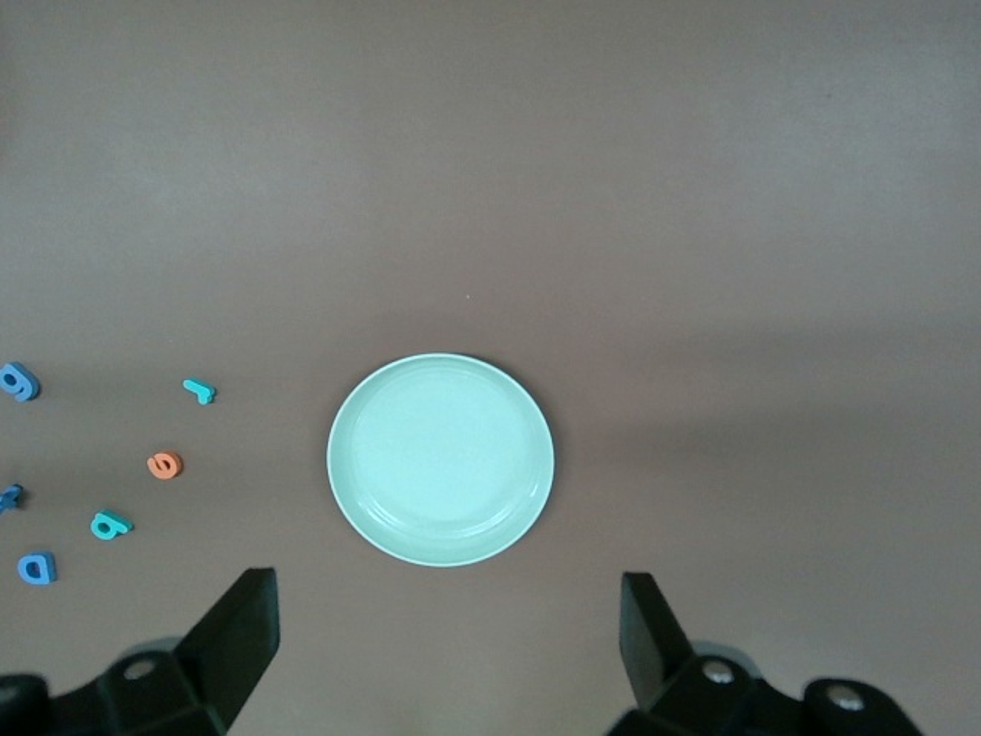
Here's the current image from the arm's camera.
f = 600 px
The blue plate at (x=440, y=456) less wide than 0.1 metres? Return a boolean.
false
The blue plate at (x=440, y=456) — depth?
21.2 inches
